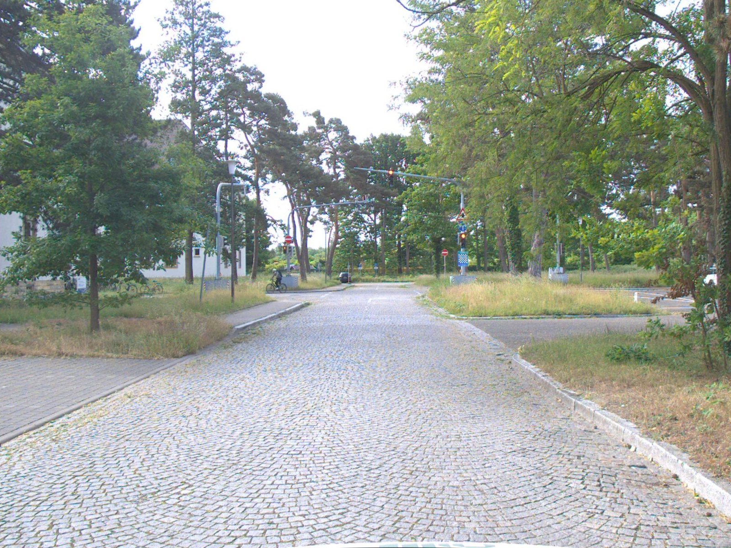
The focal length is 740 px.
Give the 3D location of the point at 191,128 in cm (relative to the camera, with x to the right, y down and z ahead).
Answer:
(-1408, -1128, 6047)

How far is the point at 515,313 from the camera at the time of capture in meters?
23.9

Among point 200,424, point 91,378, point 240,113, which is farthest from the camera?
point 240,113

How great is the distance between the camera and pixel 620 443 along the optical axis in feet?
21.7

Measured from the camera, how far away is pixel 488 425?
7.22 m

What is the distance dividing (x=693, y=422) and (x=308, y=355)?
327 inches

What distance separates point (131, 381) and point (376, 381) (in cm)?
393

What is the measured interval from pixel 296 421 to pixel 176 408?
184 centimetres

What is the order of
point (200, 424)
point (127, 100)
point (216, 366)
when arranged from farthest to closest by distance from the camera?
point (127, 100) → point (216, 366) → point (200, 424)

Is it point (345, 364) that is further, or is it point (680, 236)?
point (345, 364)

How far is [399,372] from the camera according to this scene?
1119 cm

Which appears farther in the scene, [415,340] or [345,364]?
[415,340]

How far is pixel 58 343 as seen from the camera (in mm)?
14544

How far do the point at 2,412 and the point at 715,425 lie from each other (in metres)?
7.84

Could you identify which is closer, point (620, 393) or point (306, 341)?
point (620, 393)

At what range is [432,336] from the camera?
56.4 feet

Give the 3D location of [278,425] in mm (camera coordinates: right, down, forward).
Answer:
(-860, 1443, 7410)

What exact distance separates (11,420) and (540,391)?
6.50 metres

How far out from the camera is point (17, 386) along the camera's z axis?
1094cm

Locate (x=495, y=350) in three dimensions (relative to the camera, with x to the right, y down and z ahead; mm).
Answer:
(2570, 1456, 14551)

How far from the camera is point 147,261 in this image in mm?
17659

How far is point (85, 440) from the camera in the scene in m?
7.19

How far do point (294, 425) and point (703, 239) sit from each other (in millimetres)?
5783
